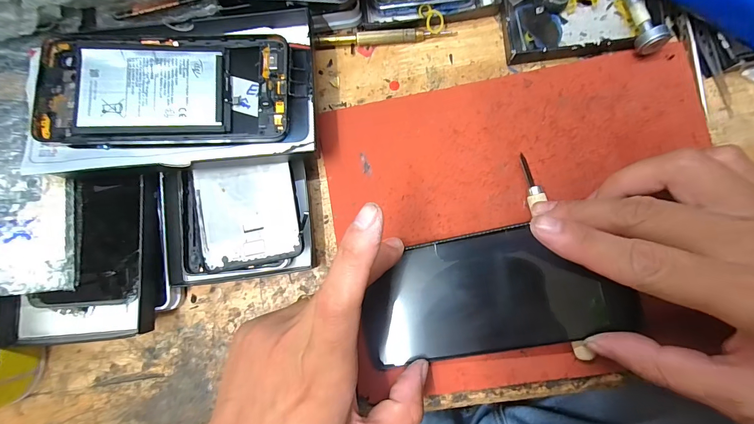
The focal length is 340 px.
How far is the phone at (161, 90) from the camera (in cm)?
22.9
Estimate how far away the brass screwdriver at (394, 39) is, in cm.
25.3
